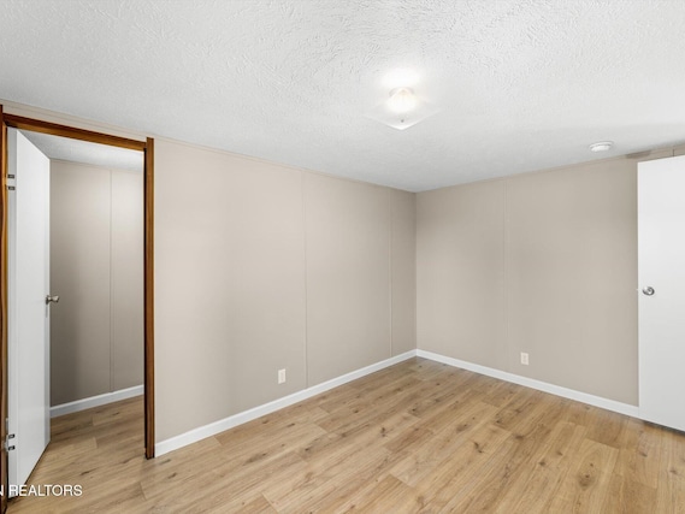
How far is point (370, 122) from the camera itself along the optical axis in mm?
2068

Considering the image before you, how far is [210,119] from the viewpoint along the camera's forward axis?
2065 mm

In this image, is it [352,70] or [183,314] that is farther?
[183,314]

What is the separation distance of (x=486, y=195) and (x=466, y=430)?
2.55 metres

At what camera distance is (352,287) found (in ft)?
12.0

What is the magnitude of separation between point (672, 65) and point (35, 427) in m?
4.23

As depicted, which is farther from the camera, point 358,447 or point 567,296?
point 567,296

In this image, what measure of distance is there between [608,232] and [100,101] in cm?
406

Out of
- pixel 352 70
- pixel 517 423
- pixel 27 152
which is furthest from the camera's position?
pixel 517 423

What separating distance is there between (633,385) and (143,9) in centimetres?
417

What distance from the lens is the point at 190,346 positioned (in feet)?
8.21

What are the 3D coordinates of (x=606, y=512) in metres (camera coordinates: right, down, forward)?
(1.48, 1.43, 1.65)

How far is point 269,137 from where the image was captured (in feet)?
7.81

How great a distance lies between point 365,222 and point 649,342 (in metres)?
2.90

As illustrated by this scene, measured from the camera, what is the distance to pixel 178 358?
245cm

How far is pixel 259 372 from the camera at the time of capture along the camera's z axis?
9.40 ft

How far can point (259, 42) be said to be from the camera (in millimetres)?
1294

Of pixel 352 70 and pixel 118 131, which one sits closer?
pixel 352 70

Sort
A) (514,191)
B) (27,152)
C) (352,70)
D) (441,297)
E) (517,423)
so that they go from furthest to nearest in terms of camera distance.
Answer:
(441,297), (514,191), (517,423), (27,152), (352,70)

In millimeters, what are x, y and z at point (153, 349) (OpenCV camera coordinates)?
(-1362, 673, 2325)

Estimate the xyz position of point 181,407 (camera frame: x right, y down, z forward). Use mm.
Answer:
(-1227, 1154, 2445)

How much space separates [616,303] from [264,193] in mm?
3439

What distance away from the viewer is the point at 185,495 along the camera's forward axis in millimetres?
1926
